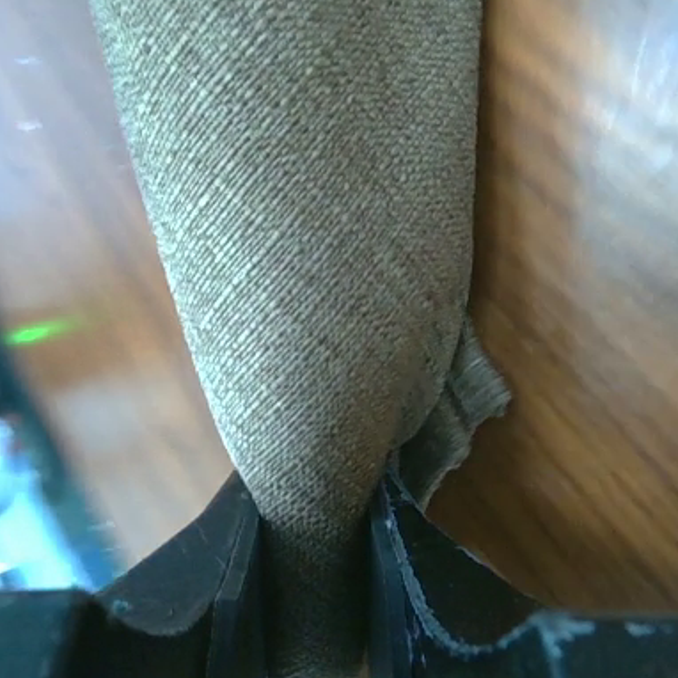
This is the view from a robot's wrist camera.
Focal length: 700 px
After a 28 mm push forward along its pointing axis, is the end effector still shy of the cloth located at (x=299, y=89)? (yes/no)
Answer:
No.
